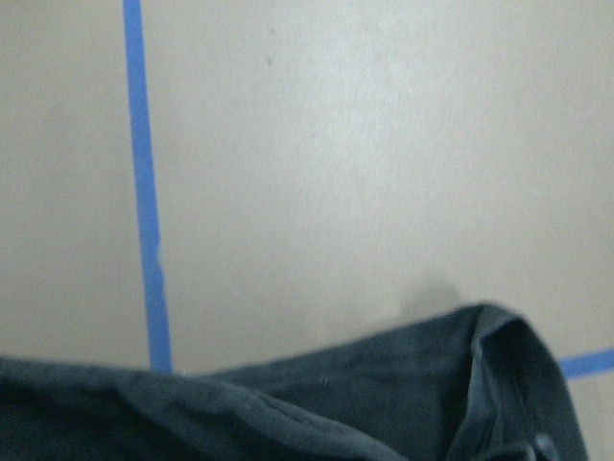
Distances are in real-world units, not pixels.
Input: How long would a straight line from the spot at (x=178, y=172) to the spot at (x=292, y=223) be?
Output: about 6.5 cm
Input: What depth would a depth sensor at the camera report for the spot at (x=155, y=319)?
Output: about 21.3 cm
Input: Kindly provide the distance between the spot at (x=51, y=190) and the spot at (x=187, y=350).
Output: about 10.7 cm
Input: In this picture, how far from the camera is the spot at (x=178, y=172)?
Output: about 23.3 cm
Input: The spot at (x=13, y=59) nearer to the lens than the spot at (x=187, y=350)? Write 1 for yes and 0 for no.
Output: 0
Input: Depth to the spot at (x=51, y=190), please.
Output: about 22.5 cm
